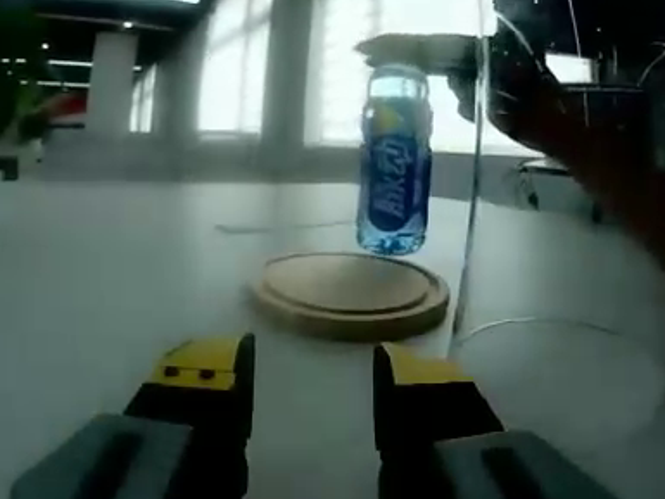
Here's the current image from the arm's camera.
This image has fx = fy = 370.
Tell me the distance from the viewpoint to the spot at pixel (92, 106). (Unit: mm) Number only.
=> 3734
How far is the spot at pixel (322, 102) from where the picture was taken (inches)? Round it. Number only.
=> 84
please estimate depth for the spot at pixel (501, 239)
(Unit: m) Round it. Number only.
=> 0.60
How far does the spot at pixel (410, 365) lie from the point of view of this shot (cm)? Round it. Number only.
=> 10
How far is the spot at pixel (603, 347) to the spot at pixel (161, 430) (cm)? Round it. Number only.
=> 29
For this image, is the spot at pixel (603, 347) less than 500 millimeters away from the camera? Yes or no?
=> yes
